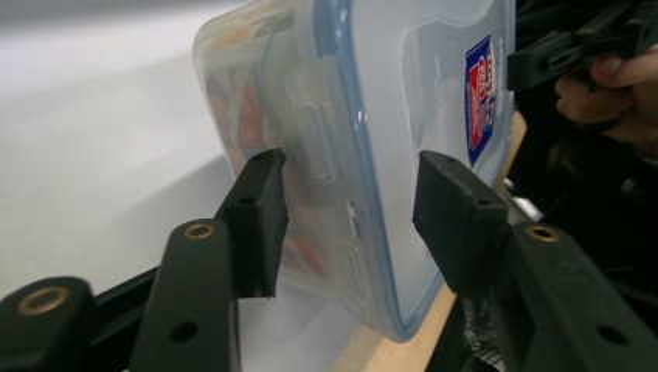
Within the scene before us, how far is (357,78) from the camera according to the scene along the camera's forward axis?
92mm

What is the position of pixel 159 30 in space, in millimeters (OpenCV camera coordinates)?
(-98, -90, 193)

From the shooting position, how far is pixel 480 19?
0.180m

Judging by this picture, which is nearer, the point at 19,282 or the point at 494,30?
the point at 19,282

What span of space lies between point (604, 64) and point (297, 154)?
211 millimetres

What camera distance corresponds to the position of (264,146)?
129 mm

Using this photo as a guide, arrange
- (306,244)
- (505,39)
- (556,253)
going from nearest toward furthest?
(556,253), (306,244), (505,39)

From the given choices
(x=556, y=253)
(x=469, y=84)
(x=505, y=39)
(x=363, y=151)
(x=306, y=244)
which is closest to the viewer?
(x=556, y=253)

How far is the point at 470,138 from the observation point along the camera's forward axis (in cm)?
19.5

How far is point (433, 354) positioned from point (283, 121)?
160 mm

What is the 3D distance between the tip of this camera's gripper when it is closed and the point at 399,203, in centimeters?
1.6

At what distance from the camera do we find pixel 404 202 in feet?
0.400

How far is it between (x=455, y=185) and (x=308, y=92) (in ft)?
0.160

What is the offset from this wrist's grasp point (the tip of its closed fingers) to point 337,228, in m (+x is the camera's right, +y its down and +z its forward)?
(-0.007, 0.012, 0.003)

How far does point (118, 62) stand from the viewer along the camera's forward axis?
170mm

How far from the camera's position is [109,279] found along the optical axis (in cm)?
12.5

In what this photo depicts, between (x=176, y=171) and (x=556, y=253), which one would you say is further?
(x=176, y=171)

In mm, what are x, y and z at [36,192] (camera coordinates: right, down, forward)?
(-110, 3, 126)

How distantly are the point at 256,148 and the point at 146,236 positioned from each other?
59 mm

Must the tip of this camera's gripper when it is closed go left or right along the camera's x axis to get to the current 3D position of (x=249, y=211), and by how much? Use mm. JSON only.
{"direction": "left", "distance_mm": 28}

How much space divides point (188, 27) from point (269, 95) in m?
0.134

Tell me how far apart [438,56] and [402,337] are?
0.385ft

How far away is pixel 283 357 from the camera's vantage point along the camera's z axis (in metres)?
0.143

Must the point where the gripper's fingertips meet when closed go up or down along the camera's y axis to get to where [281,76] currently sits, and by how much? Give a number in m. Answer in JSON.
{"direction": "up", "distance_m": 0.036}

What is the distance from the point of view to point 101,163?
0.143m

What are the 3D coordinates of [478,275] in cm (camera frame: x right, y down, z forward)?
(3.7, 2.2, 8.3)

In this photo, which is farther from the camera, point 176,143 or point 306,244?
point 176,143
